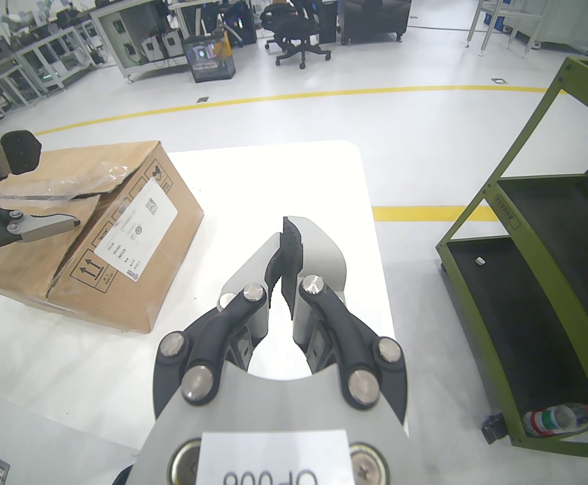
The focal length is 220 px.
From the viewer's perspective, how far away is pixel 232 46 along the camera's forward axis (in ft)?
10.462

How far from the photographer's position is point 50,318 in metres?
0.357

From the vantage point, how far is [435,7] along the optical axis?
11.621ft

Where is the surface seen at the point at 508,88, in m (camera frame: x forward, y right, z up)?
(1.753, 2.009, 1.316)

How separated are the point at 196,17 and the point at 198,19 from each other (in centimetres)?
3.1

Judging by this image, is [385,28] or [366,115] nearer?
[366,115]

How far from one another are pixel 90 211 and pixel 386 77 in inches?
105.76

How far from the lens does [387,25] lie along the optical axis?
2540 mm

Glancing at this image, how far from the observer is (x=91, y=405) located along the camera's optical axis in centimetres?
27.4

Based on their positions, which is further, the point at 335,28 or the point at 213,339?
the point at 335,28

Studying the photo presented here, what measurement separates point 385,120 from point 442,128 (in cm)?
40.6

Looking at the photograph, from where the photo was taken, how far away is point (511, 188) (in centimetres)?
55.2

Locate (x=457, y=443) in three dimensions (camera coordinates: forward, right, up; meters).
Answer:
(0.606, 0.538, -0.654)

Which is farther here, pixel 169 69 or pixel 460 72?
pixel 169 69

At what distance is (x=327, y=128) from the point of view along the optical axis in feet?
5.485

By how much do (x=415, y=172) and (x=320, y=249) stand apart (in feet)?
4.727

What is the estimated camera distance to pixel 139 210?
11.63 inches

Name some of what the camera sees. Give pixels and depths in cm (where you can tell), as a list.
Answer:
- bottle [552, 420]
- green metal cart [528, 294]
- box [115, 239]: 26.5 cm
